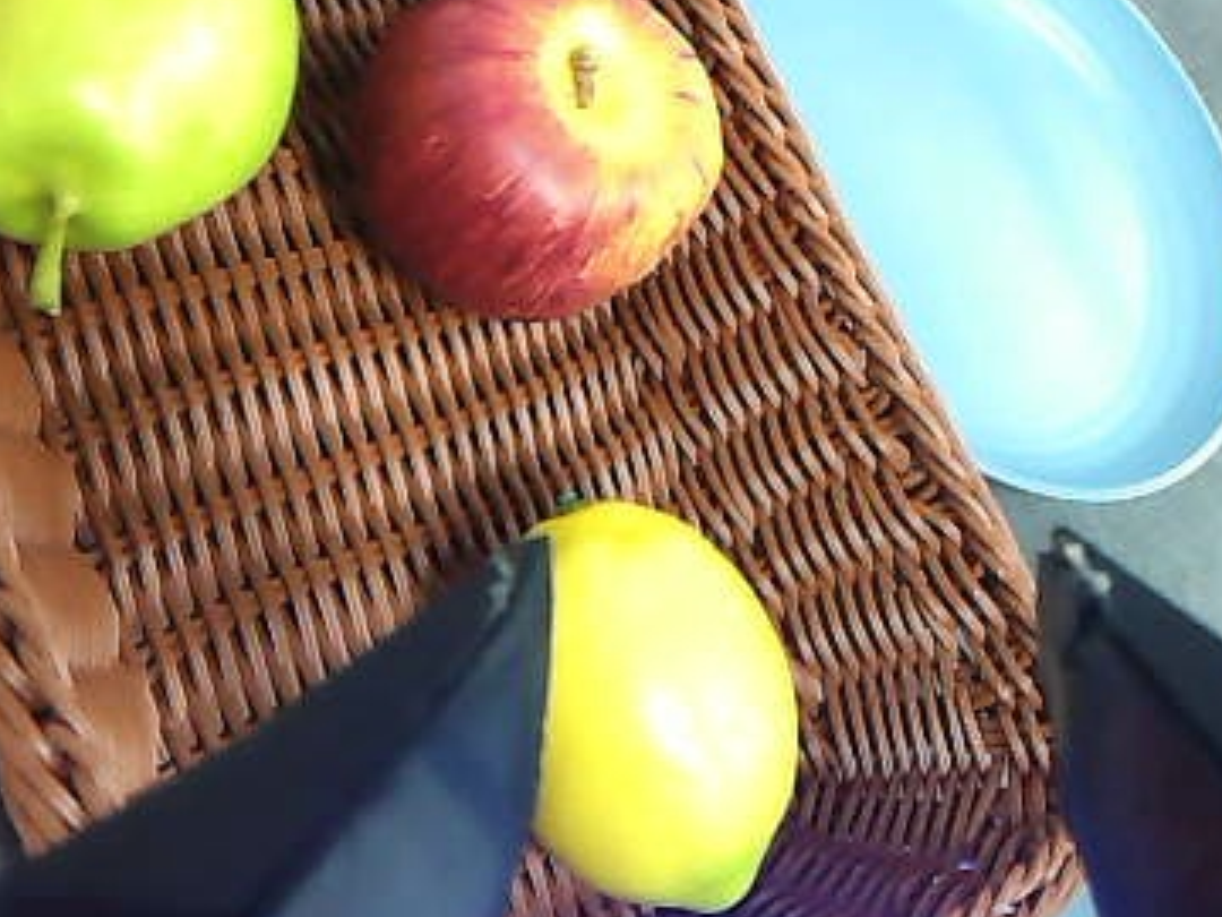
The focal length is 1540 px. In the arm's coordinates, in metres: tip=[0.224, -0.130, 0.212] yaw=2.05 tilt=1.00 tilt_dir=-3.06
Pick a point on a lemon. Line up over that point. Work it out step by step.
Lemon: pixel (673, 694)
Going straight down, the gripper lands at: (234, 914)
Error right in the picture ≈ -0.022 m (measured in the arm's xy plane; from this camera angle, the point appears right of the landing spot)
Error up in the picture ≈ -0.017 m (measured in the arm's xy plane; from this camera angle, the point appears above the landing spot)
Picture right, in the arm's axes = (cos(yaw), sin(yaw)) = (cos(2.05), sin(2.05)) = (-0.461, 0.887)
Picture up, in the arm's axes = (-sin(yaw), cos(yaw)) = (-0.887, -0.461)
Move = error right × picture right + error up × picture up = -0.022 × (-0.461, 0.887) + (-0.017) × (-0.887, -0.461) = (0.025, -0.012) m
Target = tip + move = (0.224, -0.130) + (0.025, -0.012) = (0.249, -0.142) m
Distance to move = √(0.025² + (-0.012)²) = 0.028 m
Lined up to begin with (within 0.02 m)? 0.028 ≥ 0.02, so no
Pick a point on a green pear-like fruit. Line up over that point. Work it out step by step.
Green pear-like fruit: pixel (76, 15)
Going straight down, the gripper lands at: (234, 914)
Error right in the picture ≈ -0.067 m
Error up in the picture ≈ 0.120 m
Picture right, in the arm's axes = (cos(yaw), sin(yaw)) = (cos(2.05), sin(2.05)) = (-0.461, 0.887)
Picture up, in the arm's axes = (-sin(yaw), cos(yaw)) = (-0.887, -0.461)
Move = error right × picture right + error up × picture up = -0.067 × (-0.461, 0.887) + 0.120 × (-0.887, -0.461) = (-0.076, -0.115) m
Target = tip + move = (0.224, -0.130) + (-0.076, -0.115) = (0.148, -0.245) m
Distance to move = √((-0.076)² + (-0.115)²) = 0.138 m
Lined up to begin with (within 0.02 m)? 0.138 ≥ 0.02, so no
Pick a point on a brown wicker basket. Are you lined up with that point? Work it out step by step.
Brown wicker basket: pixel (174, 494)
Going straight down, the gripper lands at: (234, 914)
Error right in the picture ≈ -0.028 m
Error up in the picture ≈ 0.071 m
Picture right, in the arm's axes = (cos(yaw), sin(yaw)) = (cos(2.05), sin(2.05)) = (-0.461, 0.887)
Picture up, in the arm's axes = (-sin(yaw), cos(yaw)) = (-0.887, -0.461)
Move = error right × picture right + error up × picture up = -0.028 × (-0.461, 0.887) + 0.071 × (-0.887, -0.461) = (-0.050, -0.058) m
Target = tip + move = (0.224, -0.130) + (-0.050, -0.058) = (0.174, -0.188) m
Distance to move = √((-0.050)² + (-0.058)²) = 0.077 m
Lined up (within 0.02 m)? 0.077 ≥ 0.02, so no
